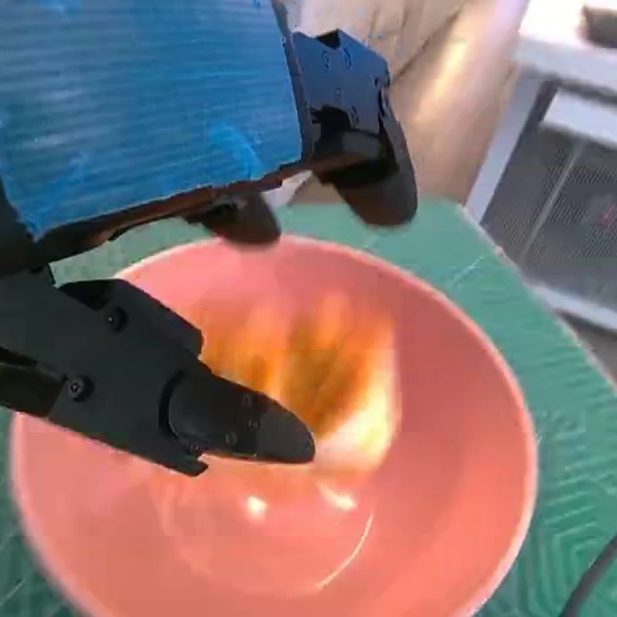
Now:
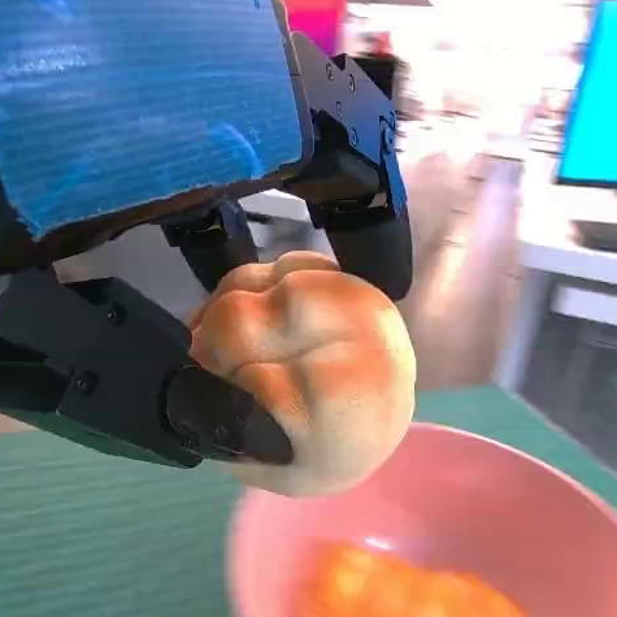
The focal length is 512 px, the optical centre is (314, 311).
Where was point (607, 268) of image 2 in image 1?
[612, 74]
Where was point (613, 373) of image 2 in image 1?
[594, 196]
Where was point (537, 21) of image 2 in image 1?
out of view
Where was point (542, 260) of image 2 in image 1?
[543, 61]
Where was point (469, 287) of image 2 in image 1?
[470, 91]
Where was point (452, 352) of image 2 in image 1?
[438, 163]
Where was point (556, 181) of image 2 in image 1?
out of view
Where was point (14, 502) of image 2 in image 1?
out of view
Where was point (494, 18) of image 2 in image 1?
out of view
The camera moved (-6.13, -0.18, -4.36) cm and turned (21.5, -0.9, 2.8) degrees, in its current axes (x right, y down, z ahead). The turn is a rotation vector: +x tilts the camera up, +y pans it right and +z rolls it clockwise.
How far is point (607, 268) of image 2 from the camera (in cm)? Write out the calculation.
Same point in image 1: (612, 74)
Lens distortion: small
Without the rotation = (612, 74) rotated by (-21.5, 0.9, -2.8) degrees = (587, 267)
Shift in x = 587 - 607 = -20 px
Pixels from centre = 587 - 314 = 273 px
Depth = (focal length * move right - pixels from centre * move ahead) / shift = (512 * (-6.13) - 273 * (-4.36)) / (-20) = (-3138.56 - (-1190.28)) / (-20) = -1948.28 / (-20) = 97.4 cm
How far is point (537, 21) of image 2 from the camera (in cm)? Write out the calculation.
Same point in image 1: out of view, so can't triangulate
Depth by eye ≈ 398.2 cm
